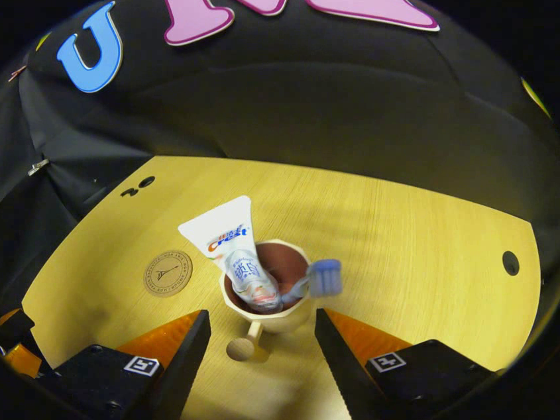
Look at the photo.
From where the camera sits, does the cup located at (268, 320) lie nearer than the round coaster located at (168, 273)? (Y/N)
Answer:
Y
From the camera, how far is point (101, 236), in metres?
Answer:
0.374 metres
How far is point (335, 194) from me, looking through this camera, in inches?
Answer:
14.3 inches
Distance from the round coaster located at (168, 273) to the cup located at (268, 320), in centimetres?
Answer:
22.0 centimetres
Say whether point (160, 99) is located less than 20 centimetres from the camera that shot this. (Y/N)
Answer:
N
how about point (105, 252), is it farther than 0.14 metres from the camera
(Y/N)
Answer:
Y
